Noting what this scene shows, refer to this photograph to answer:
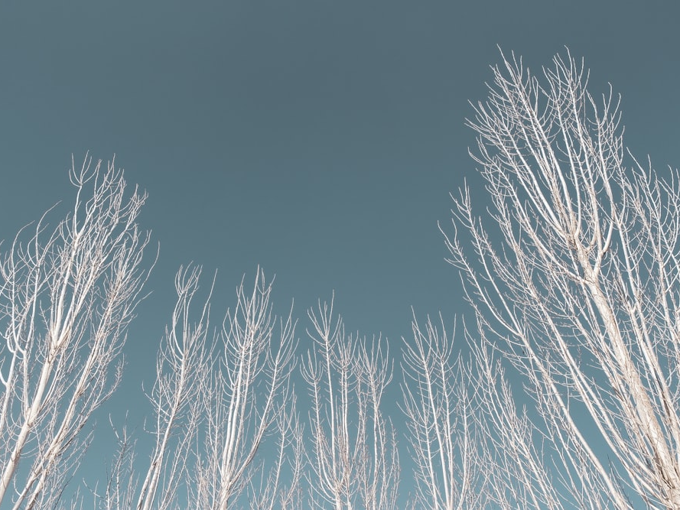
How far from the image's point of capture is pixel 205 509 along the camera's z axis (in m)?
6.77

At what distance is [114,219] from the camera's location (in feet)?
19.3

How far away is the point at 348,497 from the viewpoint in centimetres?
824

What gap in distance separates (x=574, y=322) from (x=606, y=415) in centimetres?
58

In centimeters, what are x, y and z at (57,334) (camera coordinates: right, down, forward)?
(-262, 74, 480)

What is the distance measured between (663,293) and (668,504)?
118cm

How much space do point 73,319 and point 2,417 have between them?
101 cm

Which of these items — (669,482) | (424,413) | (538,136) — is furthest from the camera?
(424,413)

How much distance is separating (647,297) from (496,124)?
1901 mm

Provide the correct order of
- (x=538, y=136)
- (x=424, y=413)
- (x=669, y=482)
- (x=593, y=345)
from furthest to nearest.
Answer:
(x=424, y=413)
(x=538, y=136)
(x=593, y=345)
(x=669, y=482)

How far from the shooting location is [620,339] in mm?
2856

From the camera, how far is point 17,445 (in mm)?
4148

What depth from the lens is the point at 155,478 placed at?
17.9ft

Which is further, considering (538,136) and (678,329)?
(538,136)

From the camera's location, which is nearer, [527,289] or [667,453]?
[667,453]

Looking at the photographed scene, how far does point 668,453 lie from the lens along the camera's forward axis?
2527 millimetres

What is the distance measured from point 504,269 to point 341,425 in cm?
598

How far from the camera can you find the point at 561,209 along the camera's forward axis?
338 centimetres

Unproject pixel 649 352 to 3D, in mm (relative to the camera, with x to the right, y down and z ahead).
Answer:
(1722, 544, 2824)

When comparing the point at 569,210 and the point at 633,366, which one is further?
the point at 569,210

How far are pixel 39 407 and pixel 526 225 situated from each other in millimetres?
4231

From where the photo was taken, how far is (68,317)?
4.93m

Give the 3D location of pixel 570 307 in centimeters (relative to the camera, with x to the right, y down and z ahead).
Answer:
(144, 33, 318)
